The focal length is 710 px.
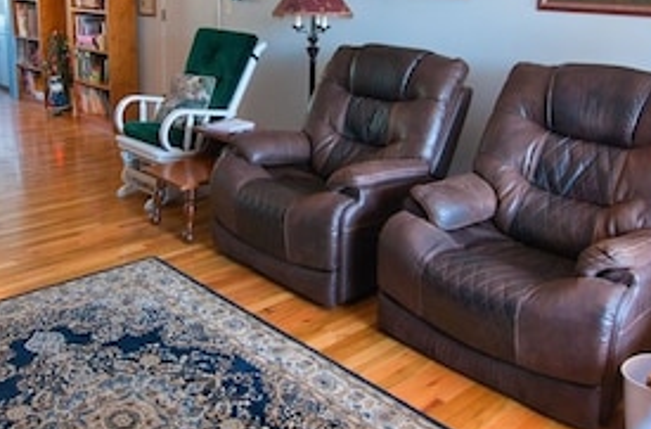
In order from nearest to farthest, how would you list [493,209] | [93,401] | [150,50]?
[93,401], [493,209], [150,50]

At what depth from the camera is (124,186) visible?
4505mm

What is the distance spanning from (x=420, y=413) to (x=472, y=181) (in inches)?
38.9

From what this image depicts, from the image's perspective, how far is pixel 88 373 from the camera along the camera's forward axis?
2515 millimetres

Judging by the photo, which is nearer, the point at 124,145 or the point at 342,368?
the point at 342,368

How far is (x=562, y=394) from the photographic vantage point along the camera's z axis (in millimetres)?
2371

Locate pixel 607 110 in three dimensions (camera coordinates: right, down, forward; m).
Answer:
(1.06, -0.40, 2.77)

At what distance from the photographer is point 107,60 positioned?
605 cm

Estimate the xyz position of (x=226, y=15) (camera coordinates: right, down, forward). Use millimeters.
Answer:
(-732, -1452, 5055)

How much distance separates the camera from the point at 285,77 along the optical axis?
15.4 ft

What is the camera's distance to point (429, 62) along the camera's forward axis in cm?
334

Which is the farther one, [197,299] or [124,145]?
[124,145]

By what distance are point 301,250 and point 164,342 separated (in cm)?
71

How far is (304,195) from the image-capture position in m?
3.21

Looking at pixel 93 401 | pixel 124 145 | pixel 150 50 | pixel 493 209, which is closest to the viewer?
pixel 93 401

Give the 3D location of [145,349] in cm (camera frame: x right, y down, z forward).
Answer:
(-69, 50, 270)

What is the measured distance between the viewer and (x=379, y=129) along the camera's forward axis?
11.3 feet

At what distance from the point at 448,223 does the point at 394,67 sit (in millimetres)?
1005

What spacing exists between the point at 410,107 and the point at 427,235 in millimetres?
843

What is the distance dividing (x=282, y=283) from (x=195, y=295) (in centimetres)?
40

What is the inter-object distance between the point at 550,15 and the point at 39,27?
5.43 meters

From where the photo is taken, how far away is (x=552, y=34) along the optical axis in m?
3.34

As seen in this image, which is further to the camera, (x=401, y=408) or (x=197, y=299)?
(x=197, y=299)
